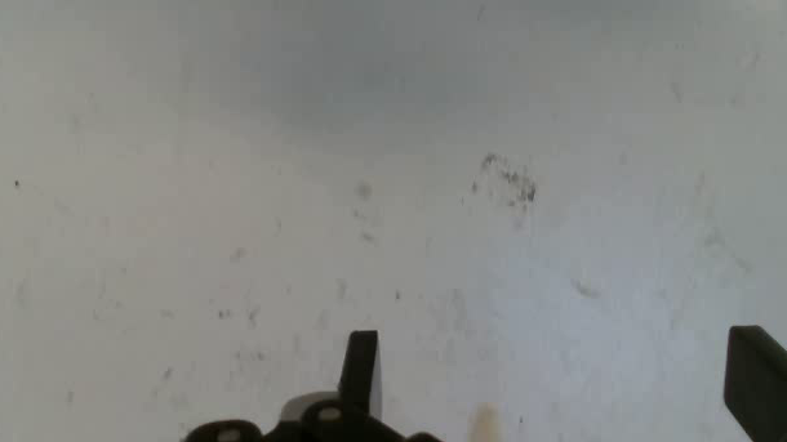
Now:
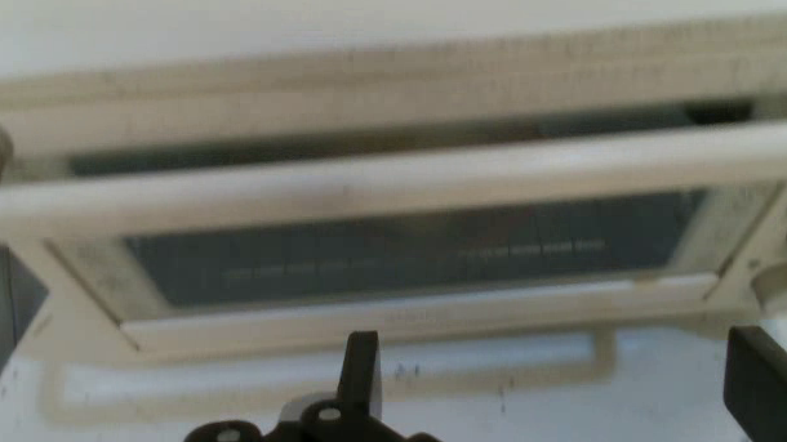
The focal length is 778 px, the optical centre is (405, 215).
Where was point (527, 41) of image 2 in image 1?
out of view
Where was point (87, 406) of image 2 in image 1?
out of view
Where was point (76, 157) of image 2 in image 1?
out of view
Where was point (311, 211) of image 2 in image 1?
out of view
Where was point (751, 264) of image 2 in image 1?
out of view
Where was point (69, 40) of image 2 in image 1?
out of view
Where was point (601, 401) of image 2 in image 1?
out of view
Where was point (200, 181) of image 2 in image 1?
out of view
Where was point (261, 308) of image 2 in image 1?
out of view
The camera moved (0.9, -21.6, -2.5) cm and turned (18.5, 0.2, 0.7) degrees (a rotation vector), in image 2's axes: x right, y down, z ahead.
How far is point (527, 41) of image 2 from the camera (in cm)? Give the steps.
Same point in image 1: out of view, so can't triangulate
Depth: about 34.6 cm
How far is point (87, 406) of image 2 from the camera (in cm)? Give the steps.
Same point in image 1: out of view, so can't triangulate
Depth: about 54.7 cm
